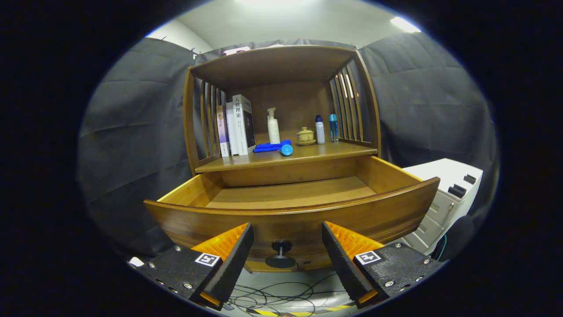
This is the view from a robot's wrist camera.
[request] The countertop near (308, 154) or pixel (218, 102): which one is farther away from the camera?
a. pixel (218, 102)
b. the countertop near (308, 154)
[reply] a
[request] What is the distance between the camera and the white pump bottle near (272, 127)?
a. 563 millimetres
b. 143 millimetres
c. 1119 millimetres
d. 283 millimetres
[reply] a
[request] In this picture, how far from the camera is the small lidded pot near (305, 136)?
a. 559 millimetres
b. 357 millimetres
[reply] a
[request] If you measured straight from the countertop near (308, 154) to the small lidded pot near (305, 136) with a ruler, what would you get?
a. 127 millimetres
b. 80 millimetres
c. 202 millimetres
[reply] c
